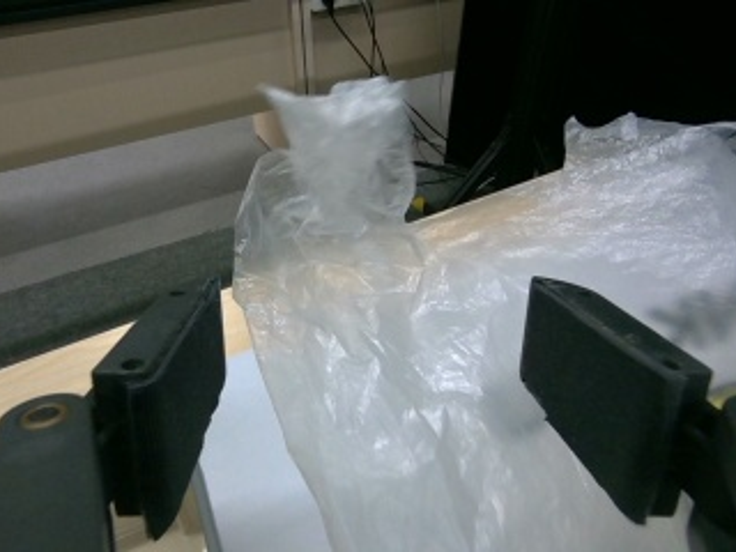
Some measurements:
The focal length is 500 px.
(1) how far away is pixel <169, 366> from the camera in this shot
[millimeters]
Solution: 73 millimeters
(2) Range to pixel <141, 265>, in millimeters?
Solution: 1492 millimeters
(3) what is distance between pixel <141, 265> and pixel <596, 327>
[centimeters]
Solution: 159 centimeters
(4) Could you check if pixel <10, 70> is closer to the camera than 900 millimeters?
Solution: No
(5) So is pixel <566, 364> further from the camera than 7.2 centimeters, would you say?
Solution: Yes
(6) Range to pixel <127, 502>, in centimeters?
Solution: 7 centimeters
